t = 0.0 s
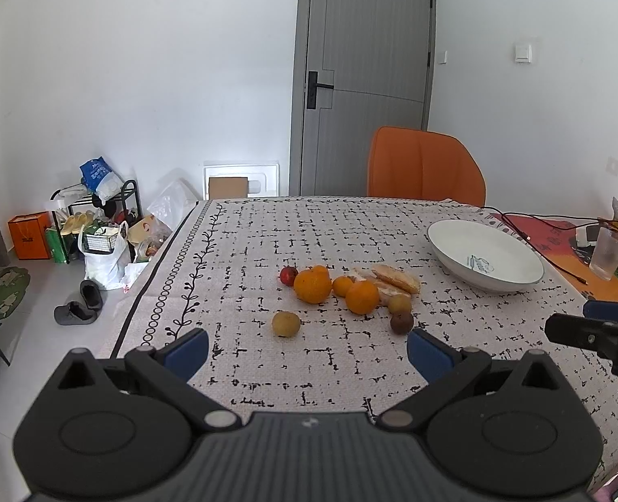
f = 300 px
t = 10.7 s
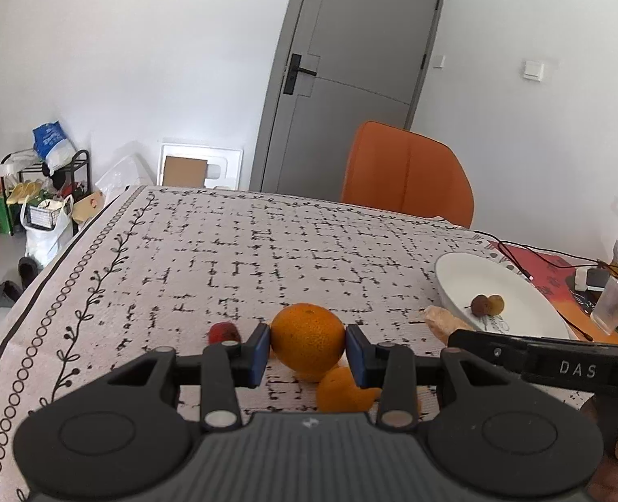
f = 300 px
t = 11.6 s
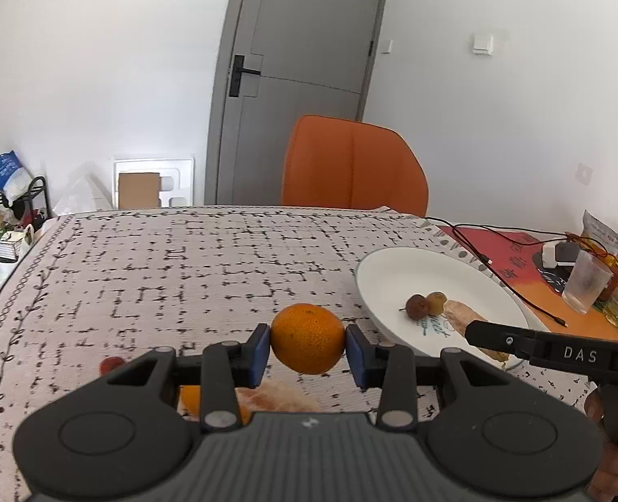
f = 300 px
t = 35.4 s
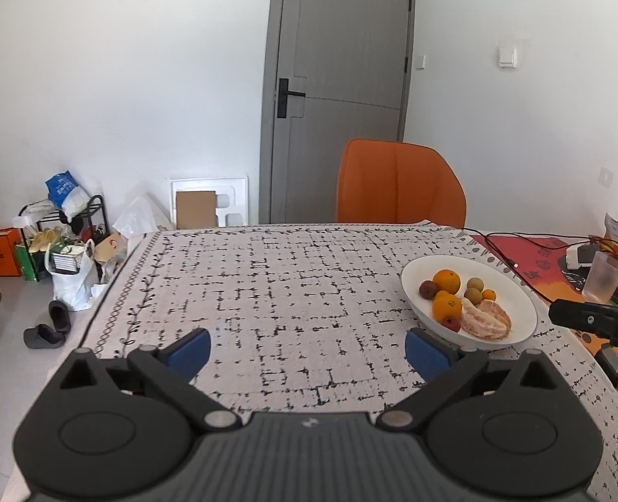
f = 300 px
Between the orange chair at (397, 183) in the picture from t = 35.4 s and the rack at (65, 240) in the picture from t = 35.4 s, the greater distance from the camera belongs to the rack.
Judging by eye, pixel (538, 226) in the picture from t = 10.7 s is 854 millimetres from the camera.
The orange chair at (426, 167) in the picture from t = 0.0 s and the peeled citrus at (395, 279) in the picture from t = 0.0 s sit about 753 millimetres from each other.
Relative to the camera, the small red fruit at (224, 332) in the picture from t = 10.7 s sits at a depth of 198 millimetres.
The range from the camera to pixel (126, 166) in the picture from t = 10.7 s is 1274 millimetres.
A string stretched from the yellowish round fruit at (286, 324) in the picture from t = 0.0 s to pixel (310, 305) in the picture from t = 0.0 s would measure 59 millimetres.
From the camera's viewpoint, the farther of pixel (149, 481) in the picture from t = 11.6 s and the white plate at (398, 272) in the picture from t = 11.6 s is the white plate at (398, 272) in the picture from t = 11.6 s.
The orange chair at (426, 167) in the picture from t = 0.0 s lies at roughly 958 millimetres from the camera.
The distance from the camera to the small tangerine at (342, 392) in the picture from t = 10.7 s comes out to 162 millimetres.
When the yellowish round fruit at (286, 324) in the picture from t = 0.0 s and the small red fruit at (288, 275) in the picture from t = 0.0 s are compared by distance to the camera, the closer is the yellowish round fruit.
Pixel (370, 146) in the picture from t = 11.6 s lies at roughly 837 millimetres from the camera.
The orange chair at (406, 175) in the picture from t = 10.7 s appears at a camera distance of 841 millimetres.
